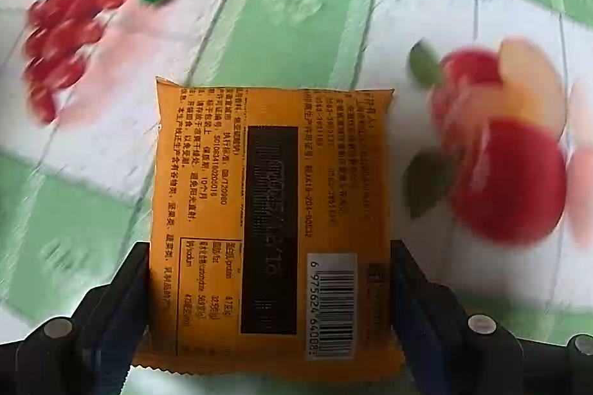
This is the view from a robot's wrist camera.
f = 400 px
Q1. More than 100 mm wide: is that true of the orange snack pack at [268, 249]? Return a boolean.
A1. false

